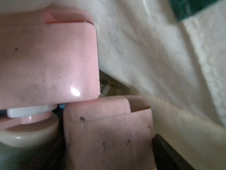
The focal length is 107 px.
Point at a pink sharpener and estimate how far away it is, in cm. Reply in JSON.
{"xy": [108, 136], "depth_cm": 7.9}
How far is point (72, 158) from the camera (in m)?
0.08
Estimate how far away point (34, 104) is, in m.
0.07
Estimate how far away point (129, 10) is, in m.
0.07
